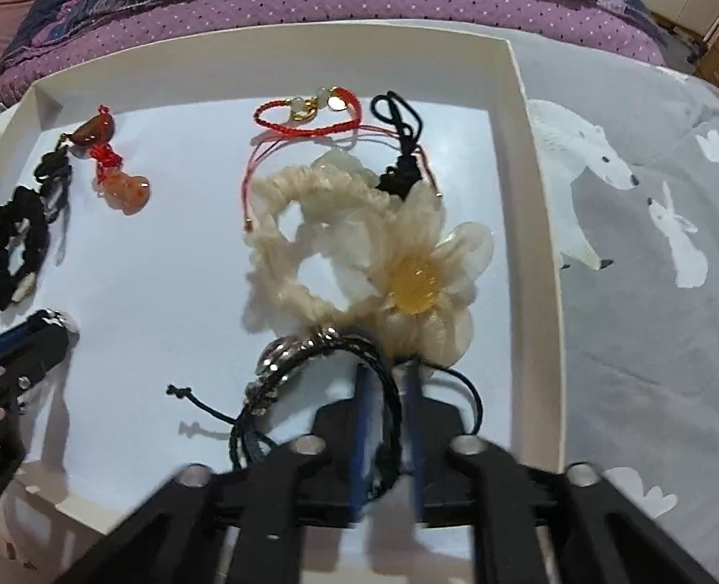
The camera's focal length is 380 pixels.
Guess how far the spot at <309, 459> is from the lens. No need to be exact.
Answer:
77 millimetres
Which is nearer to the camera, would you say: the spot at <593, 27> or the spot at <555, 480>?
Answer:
The spot at <555, 480>
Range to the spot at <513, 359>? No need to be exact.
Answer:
139 millimetres
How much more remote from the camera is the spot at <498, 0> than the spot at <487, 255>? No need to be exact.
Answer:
452 millimetres
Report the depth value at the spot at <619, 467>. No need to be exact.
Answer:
123 millimetres
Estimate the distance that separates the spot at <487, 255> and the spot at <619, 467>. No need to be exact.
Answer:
114 millimetres
